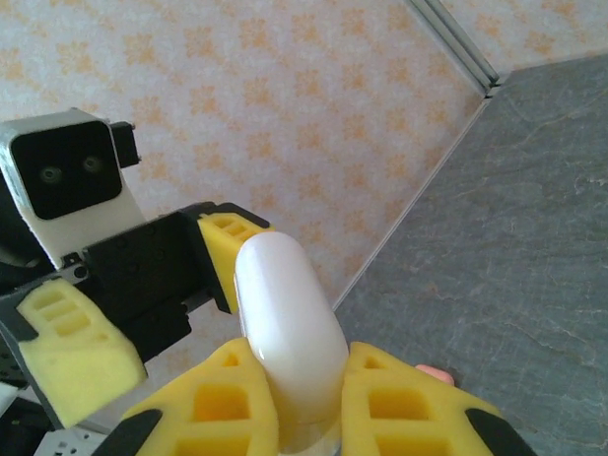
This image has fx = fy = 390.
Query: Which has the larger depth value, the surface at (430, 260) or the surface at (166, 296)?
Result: The surface at (430, 260).
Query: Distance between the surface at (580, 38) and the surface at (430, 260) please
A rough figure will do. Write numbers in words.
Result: Four hundred ten millimetres.
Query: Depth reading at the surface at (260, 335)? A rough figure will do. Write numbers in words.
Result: Eighty-five millimetres.
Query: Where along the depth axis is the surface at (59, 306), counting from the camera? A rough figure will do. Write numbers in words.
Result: One hundred forty-six millimetres.
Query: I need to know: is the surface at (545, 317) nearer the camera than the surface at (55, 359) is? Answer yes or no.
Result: No.
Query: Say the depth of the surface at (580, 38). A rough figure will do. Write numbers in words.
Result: Five hundred seventy-one millimetres.
